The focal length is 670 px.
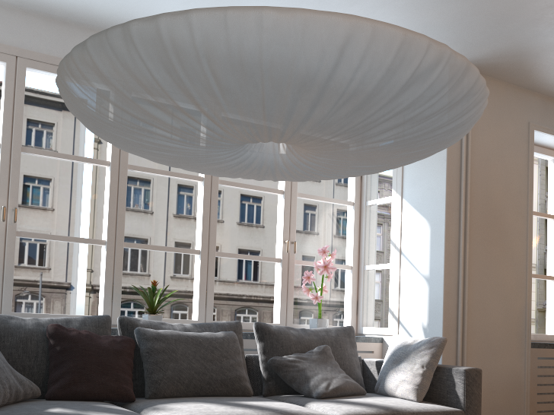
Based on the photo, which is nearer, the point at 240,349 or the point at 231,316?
the point at 240,349

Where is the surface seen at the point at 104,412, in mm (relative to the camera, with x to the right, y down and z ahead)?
(-770, 911, 2913)

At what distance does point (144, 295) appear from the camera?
4301mm

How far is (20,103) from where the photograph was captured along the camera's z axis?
4.28m

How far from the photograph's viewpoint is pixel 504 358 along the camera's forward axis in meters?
4.98

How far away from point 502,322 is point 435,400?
1.20m

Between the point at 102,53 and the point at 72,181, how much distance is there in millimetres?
57315

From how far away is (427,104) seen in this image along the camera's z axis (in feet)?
6.66

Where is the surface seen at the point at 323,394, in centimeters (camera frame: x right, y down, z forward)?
(27, 109, 386)

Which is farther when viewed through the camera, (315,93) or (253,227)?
(253,227)

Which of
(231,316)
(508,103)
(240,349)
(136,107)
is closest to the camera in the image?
(136,107)

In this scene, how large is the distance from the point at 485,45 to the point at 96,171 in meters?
52.8

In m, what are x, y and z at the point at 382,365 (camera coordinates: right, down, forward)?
(0.70, 1.04, 4.36)

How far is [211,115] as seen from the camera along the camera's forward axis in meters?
2.03

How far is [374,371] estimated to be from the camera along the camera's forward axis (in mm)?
4631

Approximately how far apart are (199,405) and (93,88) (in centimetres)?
186

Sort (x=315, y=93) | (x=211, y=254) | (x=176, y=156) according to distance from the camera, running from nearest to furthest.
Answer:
(x=315, y=93), (x=176, y=156), (x=211, y=254)

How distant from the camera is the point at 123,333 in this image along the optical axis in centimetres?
382

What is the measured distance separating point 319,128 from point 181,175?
2.86 meters

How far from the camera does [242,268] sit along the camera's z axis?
5405 centimetres

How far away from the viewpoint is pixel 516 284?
16.9ft

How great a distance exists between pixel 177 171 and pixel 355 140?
5395 cm

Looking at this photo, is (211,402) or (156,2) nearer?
(211,402)
